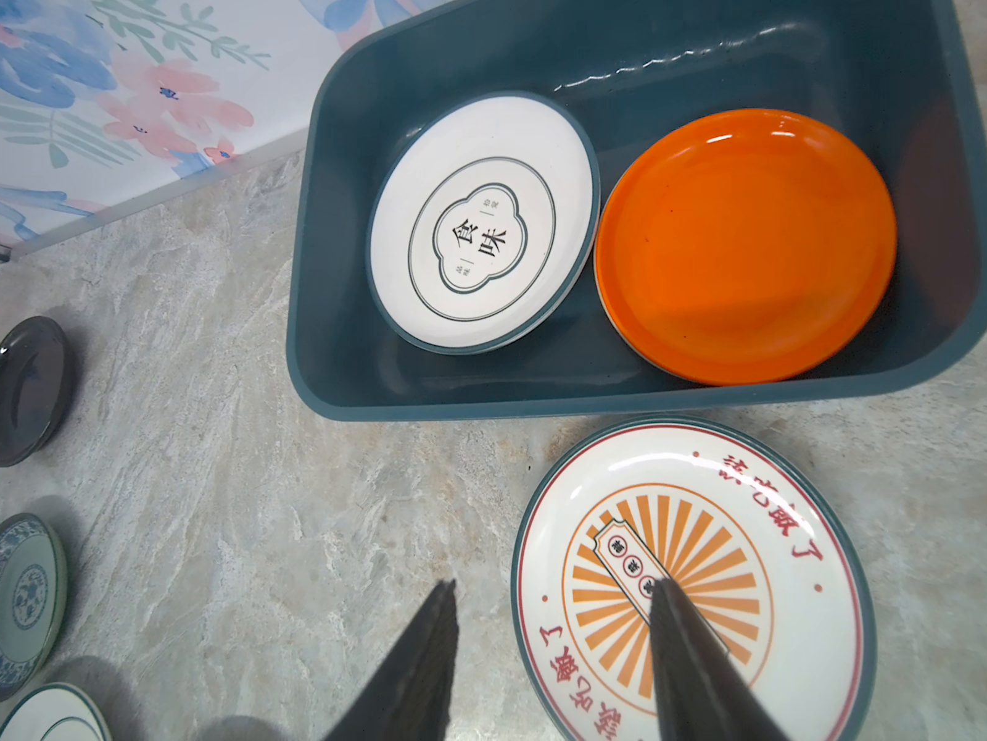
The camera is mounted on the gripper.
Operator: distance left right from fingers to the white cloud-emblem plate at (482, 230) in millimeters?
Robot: 39 millimetres left
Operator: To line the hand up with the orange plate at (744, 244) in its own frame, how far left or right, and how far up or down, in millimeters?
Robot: 118 millimetres right, then 41 millimetres up
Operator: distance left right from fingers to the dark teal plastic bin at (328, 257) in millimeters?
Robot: 144 millimetres left
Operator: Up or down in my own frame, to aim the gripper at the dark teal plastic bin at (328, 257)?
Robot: up
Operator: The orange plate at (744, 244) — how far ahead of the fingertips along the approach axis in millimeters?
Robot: approx. 179 millimetres
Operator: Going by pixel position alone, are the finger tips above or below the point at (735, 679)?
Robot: above
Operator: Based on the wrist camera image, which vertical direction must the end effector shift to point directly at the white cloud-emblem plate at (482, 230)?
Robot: up
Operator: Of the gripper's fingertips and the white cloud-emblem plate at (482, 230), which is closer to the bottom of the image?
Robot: the gripper's fingertips
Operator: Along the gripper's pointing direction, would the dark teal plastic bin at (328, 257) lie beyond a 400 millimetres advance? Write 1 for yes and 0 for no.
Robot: 0
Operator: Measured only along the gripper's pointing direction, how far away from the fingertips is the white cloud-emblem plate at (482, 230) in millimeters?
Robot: approx. 242 millimetres
